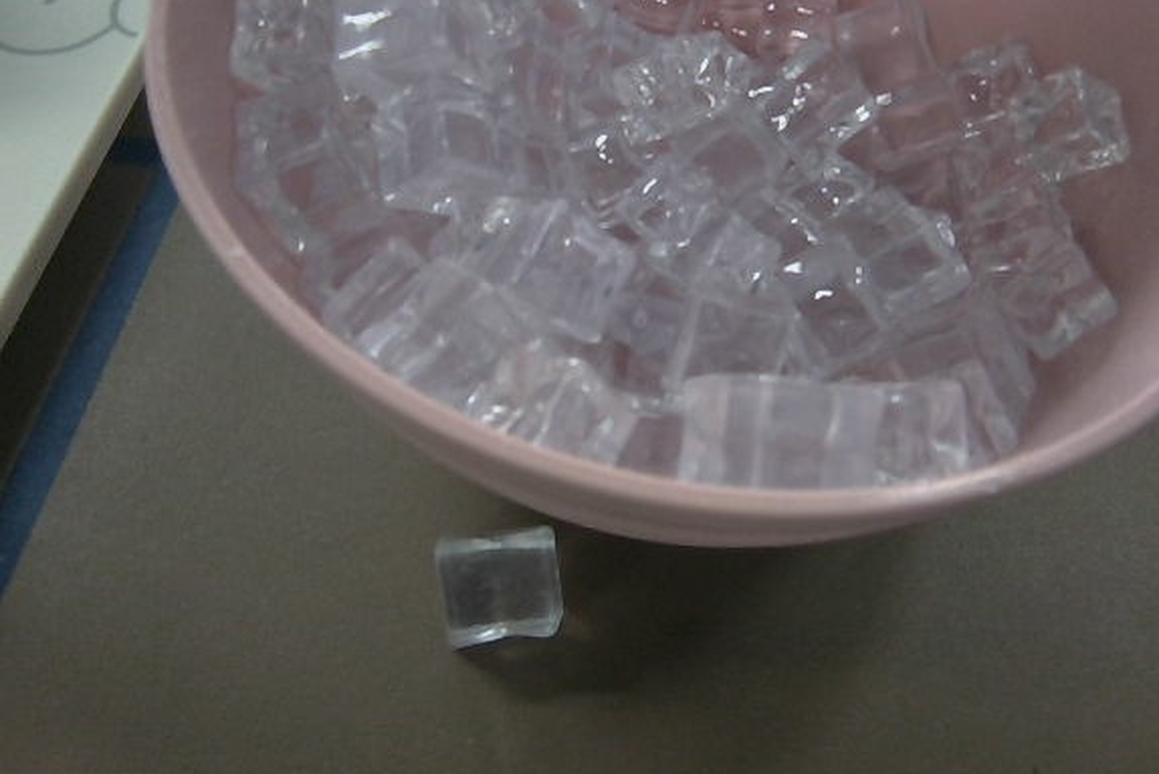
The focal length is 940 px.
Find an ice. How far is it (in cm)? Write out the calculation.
Pixel: (499, 583)
Edge pixels: (443, 595), (557, 580)
Span in the image = √((557 - 443)² + (595 - 580)²) = 115 px
Actual span ≈ 2.5 cm
Depth = focal length · actual span / span in the image = 940 · 2.5 / 115 = 20.4 cm
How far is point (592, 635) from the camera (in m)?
0.20
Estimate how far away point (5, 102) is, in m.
0.26
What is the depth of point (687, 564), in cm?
21.5
